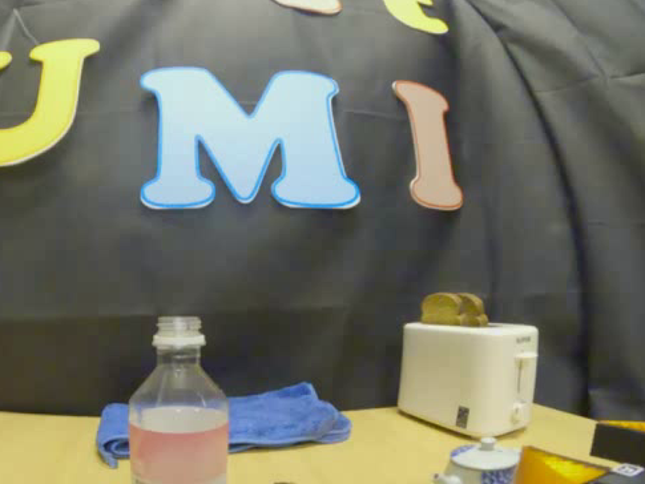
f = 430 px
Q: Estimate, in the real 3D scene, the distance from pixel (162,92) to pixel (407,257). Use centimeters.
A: Roughly 55.3 cm.
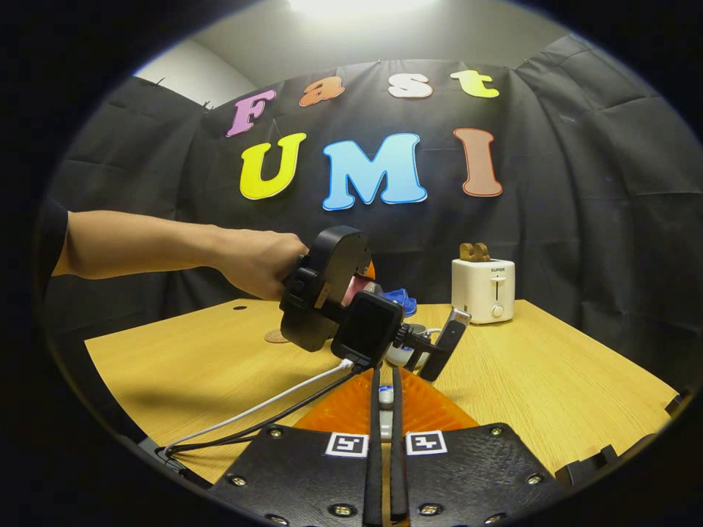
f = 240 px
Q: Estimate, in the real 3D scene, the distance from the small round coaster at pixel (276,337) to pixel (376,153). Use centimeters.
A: Roughly 73.1 cm.
